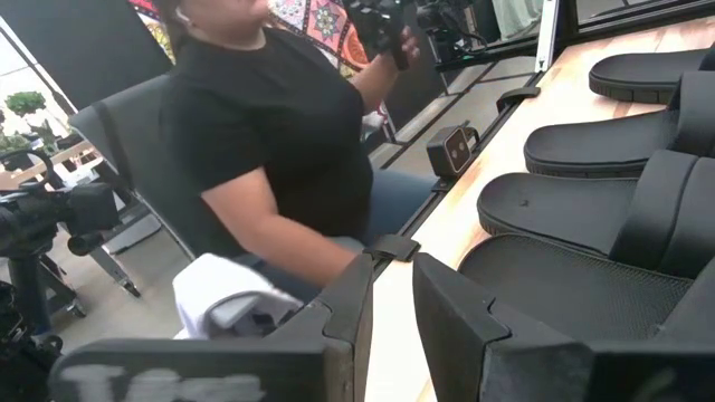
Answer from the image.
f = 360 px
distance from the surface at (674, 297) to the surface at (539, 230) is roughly 8.9 centimetres
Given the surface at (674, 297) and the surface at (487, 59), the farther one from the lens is the surface at (487, 59).
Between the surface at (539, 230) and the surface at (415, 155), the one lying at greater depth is the surface at (415, 155).
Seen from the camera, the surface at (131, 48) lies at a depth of 77.4 centimetres.
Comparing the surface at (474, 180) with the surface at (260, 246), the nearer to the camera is the surface at (474, 180).
